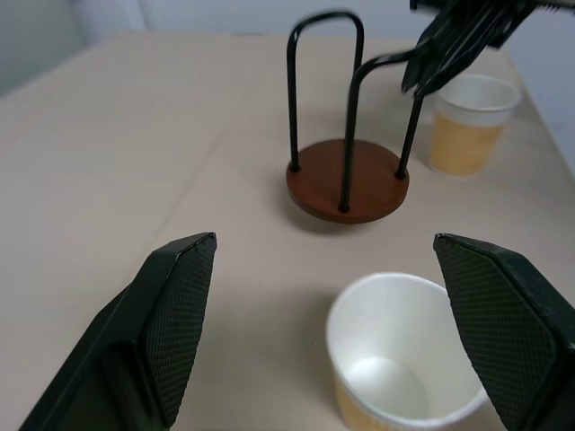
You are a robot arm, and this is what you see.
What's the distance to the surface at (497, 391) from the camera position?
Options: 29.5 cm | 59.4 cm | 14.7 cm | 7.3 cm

7.3 cm

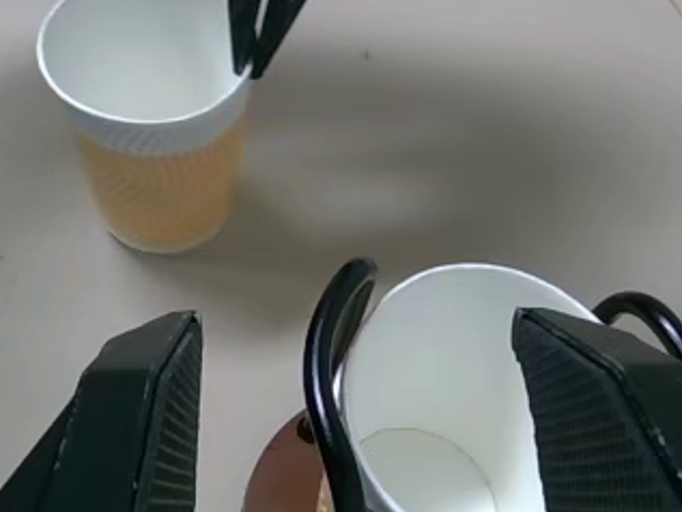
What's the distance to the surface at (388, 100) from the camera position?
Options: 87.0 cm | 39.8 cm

39.8 cm

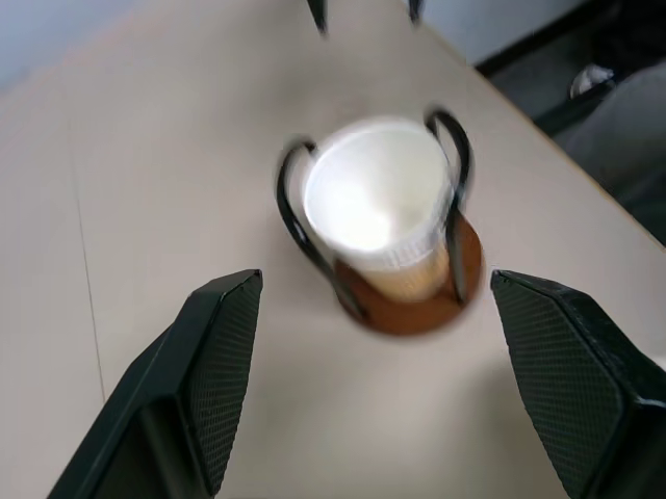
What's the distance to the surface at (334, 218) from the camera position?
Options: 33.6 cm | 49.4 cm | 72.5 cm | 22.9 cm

22.9 cm

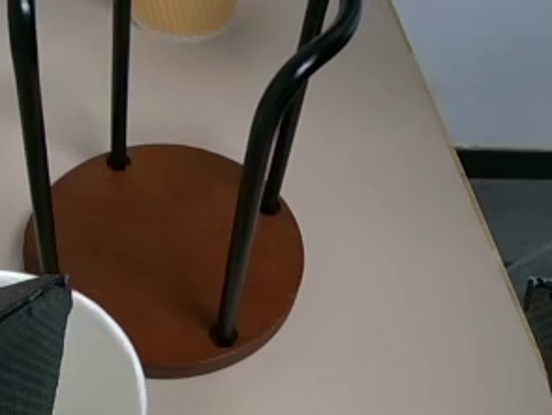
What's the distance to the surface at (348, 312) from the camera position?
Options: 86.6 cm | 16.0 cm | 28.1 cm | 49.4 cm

28.1 cm

